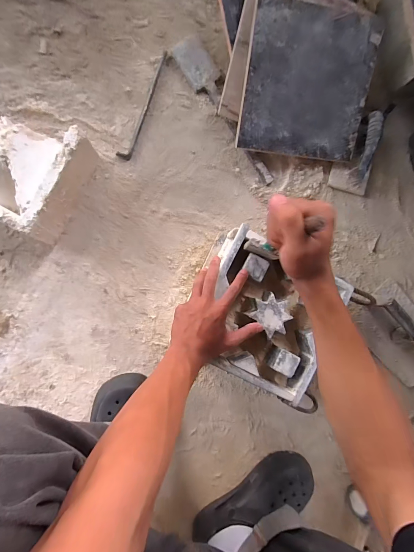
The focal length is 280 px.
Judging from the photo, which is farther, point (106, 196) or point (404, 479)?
point (106, 196)

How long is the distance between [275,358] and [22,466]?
15.36 inches

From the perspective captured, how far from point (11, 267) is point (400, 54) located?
2.861ft

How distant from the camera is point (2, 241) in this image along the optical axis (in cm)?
54.3

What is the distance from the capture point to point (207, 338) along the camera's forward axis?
426 millimetres

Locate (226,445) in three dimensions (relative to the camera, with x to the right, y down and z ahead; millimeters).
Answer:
(42, 363, 590)

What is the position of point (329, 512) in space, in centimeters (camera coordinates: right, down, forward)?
(28.7, 55.5, 64.5)

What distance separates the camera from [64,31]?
1.881ft

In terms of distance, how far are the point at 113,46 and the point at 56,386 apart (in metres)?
0.684

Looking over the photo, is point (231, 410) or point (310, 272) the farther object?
point (231, 410)

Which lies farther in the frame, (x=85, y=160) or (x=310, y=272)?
(x=85, y=160)

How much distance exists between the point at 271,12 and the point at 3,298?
715mm

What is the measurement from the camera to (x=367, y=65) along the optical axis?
1.848 ft

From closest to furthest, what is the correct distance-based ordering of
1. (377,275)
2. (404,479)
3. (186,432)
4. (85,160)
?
(404,479), (85,160), (186,432), (377,275)

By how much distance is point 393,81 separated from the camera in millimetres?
611

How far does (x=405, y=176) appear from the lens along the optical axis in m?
0.659

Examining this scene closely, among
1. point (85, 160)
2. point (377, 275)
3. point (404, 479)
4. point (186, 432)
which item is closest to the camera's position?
point (404, 479)

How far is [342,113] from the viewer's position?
1.922 ft

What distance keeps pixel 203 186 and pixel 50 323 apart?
0.415 metres

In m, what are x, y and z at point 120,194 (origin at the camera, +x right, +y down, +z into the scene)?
(-0.176, -0.164, 0.577)

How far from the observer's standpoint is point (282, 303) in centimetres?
48.4

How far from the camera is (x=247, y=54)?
0.542 meters

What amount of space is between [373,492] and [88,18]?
2.934 ft
